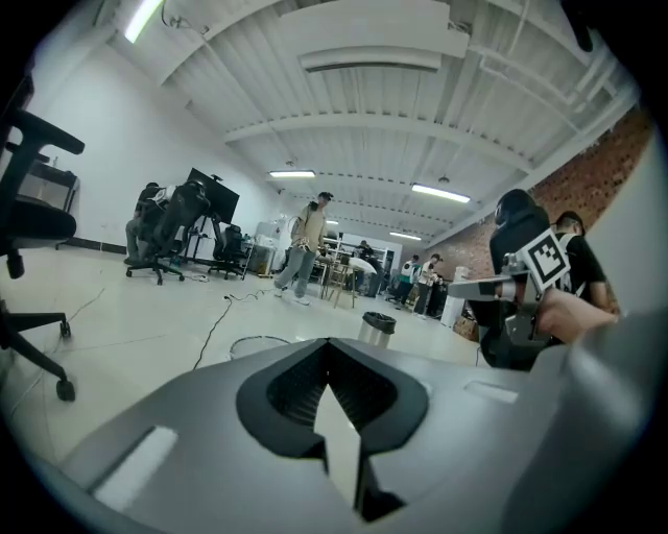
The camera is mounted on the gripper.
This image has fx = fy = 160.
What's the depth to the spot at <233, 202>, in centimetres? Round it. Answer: Around 295 centimetres.
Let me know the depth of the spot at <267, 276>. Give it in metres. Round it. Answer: Around 3.79 metres.
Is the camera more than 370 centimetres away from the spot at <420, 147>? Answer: No.
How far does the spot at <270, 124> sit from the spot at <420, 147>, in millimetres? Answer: Around 2619 millimetres.
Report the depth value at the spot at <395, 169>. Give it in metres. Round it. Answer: Around 2.84 metres.
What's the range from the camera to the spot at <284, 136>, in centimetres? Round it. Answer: Around 255 centimetres.
